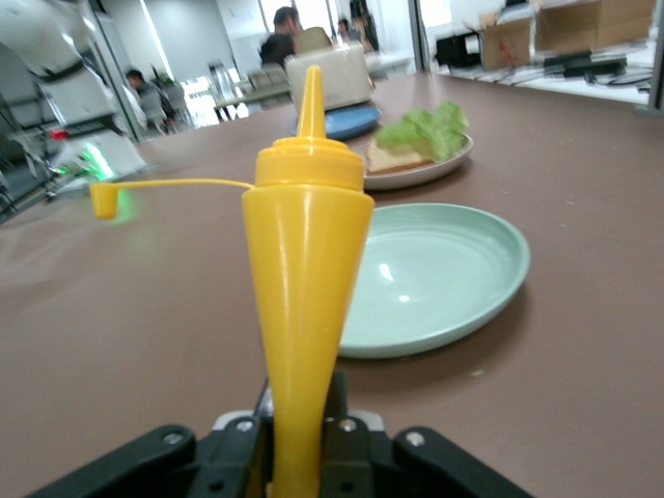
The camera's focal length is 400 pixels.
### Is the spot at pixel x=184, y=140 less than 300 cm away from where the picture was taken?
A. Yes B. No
A

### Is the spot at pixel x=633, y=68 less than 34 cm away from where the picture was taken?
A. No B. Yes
A

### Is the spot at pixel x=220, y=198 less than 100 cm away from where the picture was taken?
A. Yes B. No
A

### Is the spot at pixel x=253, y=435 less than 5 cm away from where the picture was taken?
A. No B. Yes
A

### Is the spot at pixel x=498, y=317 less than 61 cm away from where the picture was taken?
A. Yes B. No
A

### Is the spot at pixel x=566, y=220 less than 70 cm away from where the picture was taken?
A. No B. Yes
B

